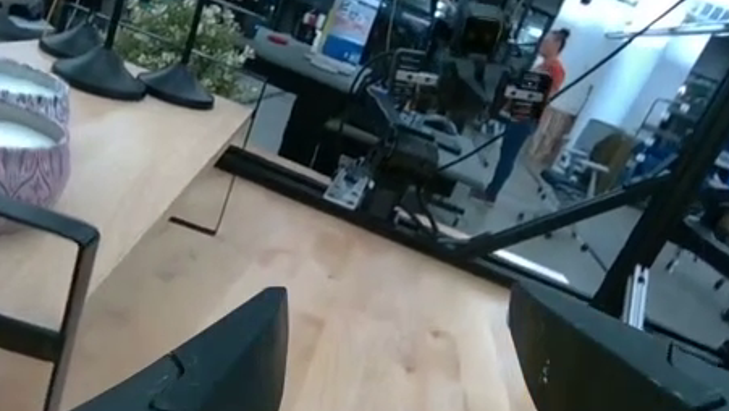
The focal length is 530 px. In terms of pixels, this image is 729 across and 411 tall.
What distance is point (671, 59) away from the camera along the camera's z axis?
4.350 meters

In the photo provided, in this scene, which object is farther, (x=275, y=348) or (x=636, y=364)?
(x=275, y=348)

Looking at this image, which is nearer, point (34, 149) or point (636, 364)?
point (636, 364)

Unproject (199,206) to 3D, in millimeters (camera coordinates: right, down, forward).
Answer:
(-198, 1, 620)

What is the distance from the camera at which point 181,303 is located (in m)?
0.436

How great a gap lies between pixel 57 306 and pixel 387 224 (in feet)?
2.039

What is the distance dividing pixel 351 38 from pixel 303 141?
31.1cm

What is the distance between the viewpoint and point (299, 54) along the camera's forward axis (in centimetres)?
121.7

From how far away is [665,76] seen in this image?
4385 millimetres

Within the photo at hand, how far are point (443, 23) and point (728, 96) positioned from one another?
0.367 meters

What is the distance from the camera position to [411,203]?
2.625 feet

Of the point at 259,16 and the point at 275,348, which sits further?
the point at 259,16

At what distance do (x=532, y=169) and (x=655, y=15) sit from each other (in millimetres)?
1582

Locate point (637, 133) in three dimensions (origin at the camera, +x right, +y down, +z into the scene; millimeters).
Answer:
(2315, -611, 4510)

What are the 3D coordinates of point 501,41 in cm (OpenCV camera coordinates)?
(15.4, -18.5, 59.7)

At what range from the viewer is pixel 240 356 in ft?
0.242

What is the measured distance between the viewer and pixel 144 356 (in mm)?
364

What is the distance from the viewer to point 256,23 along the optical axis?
1.143 m

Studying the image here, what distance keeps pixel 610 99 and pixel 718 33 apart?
0.908 meters

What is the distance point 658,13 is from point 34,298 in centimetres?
517.0

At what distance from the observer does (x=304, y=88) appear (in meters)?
1.078

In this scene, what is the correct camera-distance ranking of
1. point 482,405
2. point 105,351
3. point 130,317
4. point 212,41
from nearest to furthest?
point 105,351 < point 130,317 < point 482,405 < point 212,41

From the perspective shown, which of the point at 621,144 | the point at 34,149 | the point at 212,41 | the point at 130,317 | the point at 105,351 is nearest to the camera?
the point at 34,149
